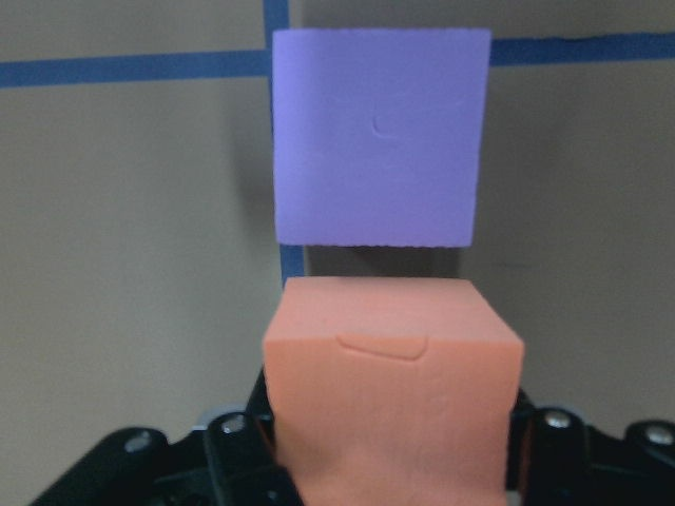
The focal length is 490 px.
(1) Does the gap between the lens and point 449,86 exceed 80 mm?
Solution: Yes.
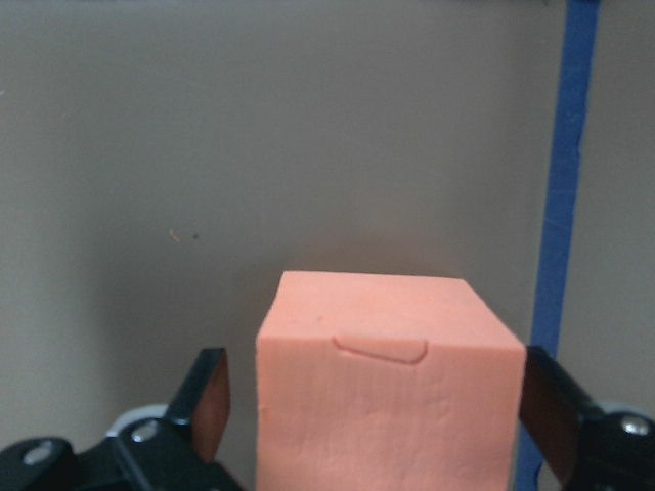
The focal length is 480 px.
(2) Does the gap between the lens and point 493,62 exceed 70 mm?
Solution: Yes.
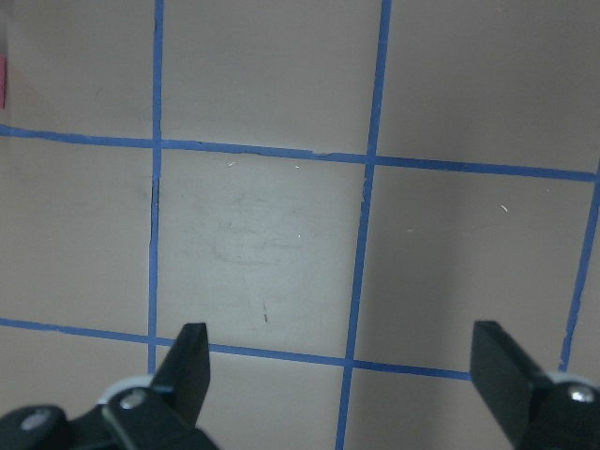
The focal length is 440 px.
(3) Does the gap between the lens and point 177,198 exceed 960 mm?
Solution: No.
